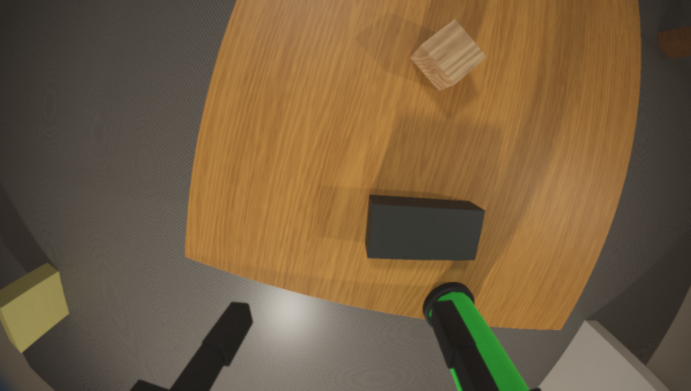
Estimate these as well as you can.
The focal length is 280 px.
[request] which of the box seen at (x=422, y=229) and the cube seen at (x=447, y=55) does the camera see from farther away
[reply] The box
[request] Depth to the point at (x=294, y=144), please.
[reply] About 379 mm
[request] Which is farther out, the point at (x=248, y=135) or the point at (x=504, y=344)?
[reply] The point at (x=504, y=344)
[request] What's the distance from my viewpoint to the point at (x=238, y=259)?
[reply] About 418 mm
[request] The point at (x=352, y=134) is how far from the camera?
[reply] About 376 mm
[request] Please determine how far apart the box seen at (x=422, y=229) and the cube seen at (x=447, y=55) are.
[reply] About 219 mm
